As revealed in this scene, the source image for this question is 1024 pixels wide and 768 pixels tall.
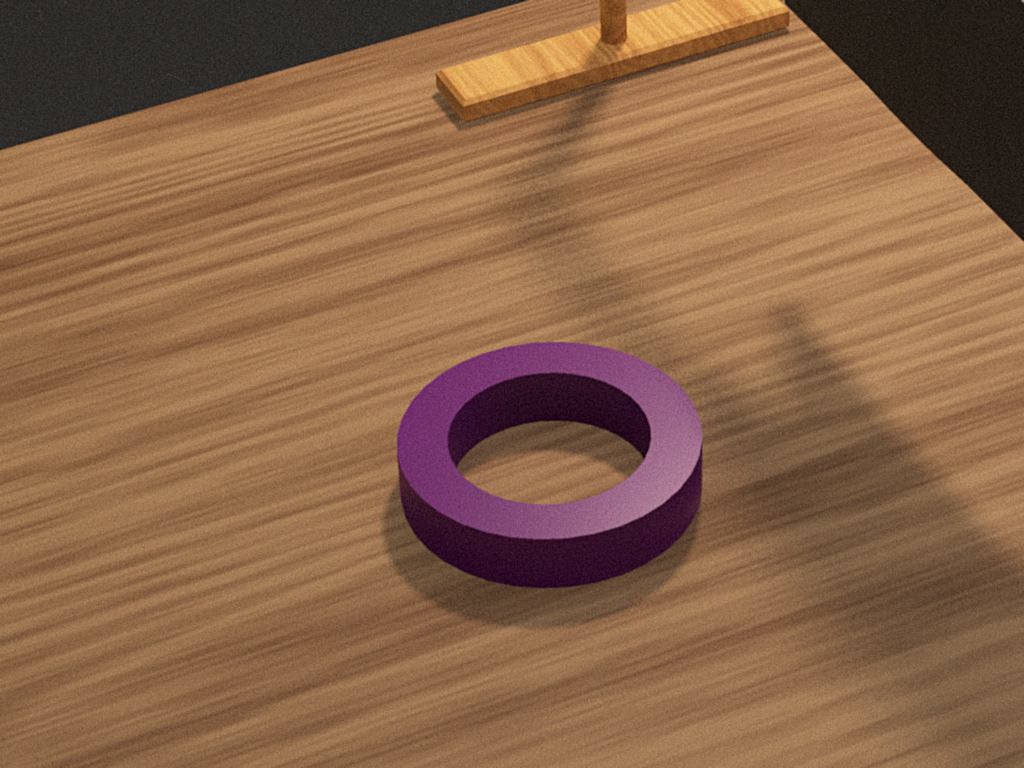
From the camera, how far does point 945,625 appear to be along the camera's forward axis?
1.142 meters

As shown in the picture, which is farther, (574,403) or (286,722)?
(574,403)

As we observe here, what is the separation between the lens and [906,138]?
137.5 cm

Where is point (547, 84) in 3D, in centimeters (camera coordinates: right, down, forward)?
(1.5, -13.1, 140.3)

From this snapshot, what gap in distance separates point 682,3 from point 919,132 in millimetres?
316

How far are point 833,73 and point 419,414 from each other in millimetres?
311

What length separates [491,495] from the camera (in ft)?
3.838

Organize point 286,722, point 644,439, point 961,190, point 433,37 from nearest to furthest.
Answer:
point 286,722, point 644,439, point 961,190, point 433,37

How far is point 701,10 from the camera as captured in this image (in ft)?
4.718

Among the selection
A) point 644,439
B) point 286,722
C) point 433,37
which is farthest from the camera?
point 433,37

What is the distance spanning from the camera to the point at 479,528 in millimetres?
1156

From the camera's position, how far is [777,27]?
1441 mm

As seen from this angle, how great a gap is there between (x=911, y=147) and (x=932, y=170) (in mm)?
19

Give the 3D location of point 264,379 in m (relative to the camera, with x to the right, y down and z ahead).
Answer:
(-0.098, -0.002, 1.266)

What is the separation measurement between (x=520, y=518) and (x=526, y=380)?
0.082 metres

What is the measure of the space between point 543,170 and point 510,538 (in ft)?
0.856

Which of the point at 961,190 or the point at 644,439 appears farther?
the point at 961,190

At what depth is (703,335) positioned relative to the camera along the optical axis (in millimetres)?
1276

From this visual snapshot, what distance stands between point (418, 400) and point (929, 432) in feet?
0.640

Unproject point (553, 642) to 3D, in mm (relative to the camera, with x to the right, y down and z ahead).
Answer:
(15, 92, 1143)

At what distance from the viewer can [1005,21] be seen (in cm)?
106.8

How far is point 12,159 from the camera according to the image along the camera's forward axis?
4.565ft

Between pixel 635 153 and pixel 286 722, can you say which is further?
pixel 635 153
